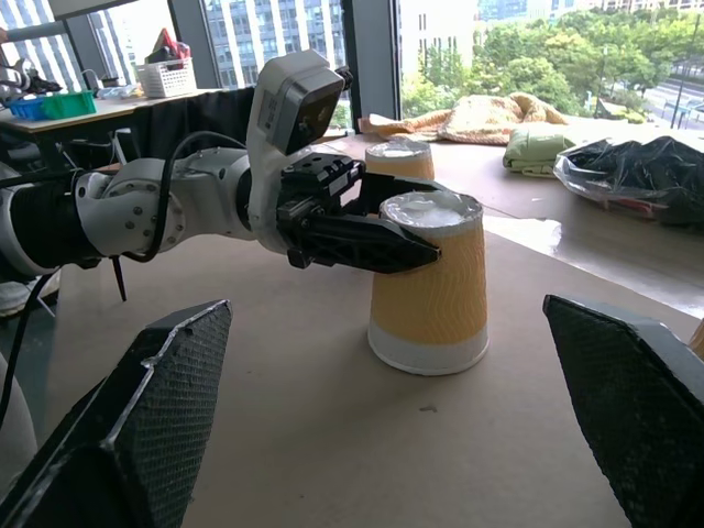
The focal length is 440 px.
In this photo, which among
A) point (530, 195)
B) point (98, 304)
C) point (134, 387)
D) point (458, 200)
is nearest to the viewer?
point (134, 387)

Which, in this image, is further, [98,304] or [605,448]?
[98,304]

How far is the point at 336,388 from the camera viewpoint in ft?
0.79

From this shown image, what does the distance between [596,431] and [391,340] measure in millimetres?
172

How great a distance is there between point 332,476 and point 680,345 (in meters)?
0.16

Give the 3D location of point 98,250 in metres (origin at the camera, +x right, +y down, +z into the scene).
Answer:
(-0.166, -0.009, 0.292)

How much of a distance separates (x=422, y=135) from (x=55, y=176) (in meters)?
0.56

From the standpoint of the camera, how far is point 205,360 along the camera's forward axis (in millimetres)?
85

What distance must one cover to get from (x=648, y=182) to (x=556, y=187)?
11.5 cm

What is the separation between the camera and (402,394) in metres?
0.23

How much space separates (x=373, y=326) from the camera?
263 mm

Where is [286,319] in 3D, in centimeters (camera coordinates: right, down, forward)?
(-4.1, 3.9, 30.4)

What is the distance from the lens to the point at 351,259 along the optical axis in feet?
0.75

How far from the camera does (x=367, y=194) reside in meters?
0.30

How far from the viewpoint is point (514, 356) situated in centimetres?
24.6

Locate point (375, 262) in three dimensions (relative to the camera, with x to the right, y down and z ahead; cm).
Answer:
(1.6, 0.0, 22.7)

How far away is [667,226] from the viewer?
363 millimetres

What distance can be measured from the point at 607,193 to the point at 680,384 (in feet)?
1.28

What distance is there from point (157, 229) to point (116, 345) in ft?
0.28

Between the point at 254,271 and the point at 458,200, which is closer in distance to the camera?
the point at 458,200

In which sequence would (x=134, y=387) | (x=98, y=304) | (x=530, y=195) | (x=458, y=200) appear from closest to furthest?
(x=134, y=387) → (x=458, y=200) → (x=98, y=304) → (x=530, y=195)

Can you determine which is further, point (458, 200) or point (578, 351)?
point (458, 200)

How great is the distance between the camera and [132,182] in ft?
0.94
